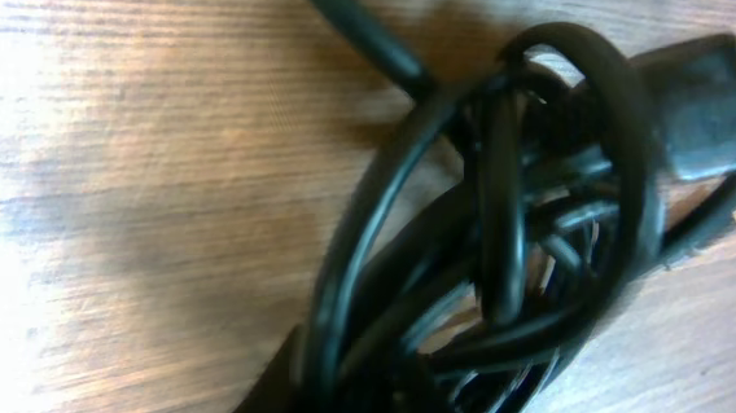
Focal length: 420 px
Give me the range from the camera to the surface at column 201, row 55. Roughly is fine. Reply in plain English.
Roughly 8 cm.
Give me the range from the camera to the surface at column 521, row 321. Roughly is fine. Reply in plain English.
Roughly 9 cm.
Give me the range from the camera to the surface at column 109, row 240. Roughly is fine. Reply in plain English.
Roughly 8 cm.
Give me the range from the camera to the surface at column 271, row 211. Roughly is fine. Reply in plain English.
Roughly 10 cm.
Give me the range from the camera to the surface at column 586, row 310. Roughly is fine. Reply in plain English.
Roughly 8 cm.
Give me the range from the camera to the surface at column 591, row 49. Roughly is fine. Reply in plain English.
Roughly 8 cm.
